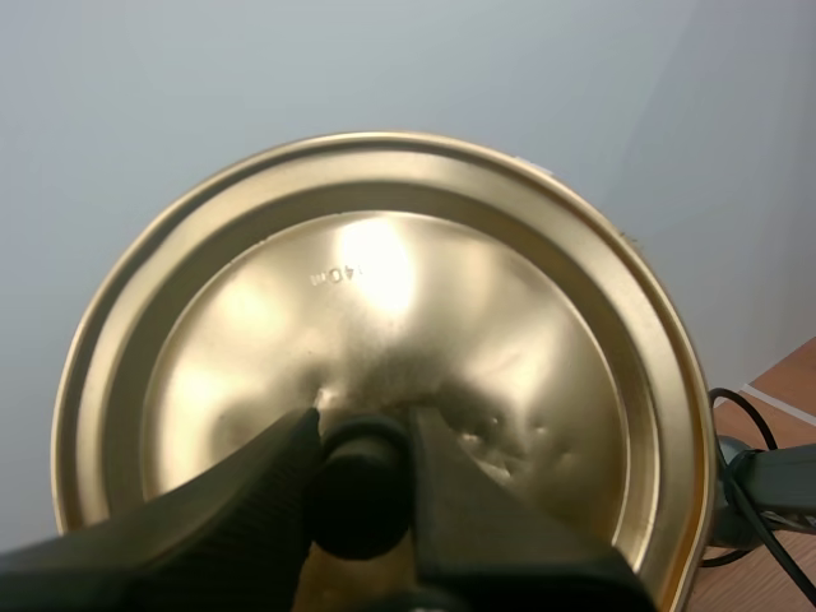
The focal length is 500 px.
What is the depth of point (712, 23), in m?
0.483
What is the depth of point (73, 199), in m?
0.363
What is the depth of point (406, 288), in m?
0.136
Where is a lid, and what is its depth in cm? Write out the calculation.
Pixel: (347, 274)
Edge pixels: (86, 311), (705, 392)
Size in pixels = sqrt((705 - 86)^2 + (392 - 311)^2) = 624 px
True size: about 15.9 cm
Depth = focal length * true size / size in pixels = 500 * 15.9 / 624 = 12.7 cm
